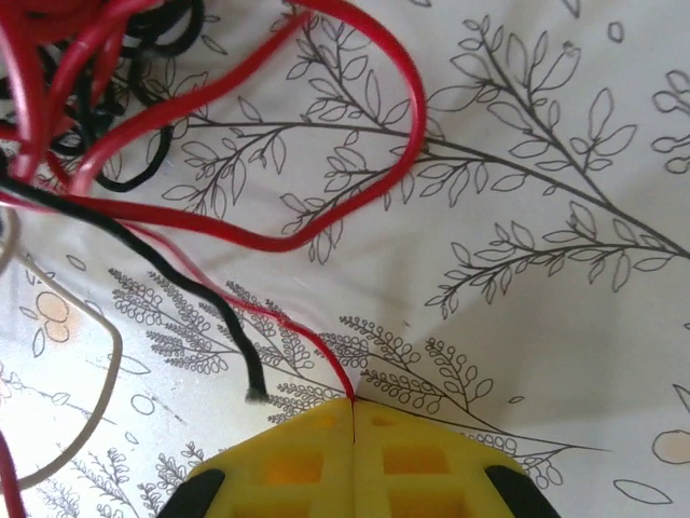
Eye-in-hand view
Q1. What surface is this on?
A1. A white surface with a leafy plant print

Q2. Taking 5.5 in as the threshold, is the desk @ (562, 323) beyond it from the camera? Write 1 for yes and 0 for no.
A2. 0

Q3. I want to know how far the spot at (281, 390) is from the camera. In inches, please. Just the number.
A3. 4

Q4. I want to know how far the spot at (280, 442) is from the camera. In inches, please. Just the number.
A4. 3

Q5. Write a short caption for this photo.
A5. A yellow gripper holds the end of a thin red wire beside a tangle of cables.

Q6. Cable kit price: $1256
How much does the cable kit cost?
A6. $1256

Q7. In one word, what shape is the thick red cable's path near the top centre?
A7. Loop

